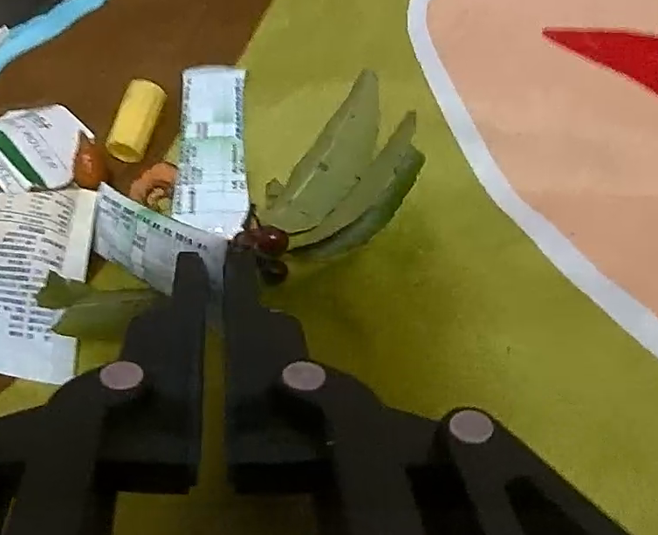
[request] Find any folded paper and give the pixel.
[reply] [25, 148]
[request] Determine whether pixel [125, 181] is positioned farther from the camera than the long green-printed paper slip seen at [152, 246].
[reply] Yes.
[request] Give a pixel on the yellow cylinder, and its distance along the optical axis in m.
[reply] [135, 118], 0.177 m
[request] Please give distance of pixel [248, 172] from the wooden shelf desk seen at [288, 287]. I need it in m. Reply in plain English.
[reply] I don't see a wooden shelf desk.
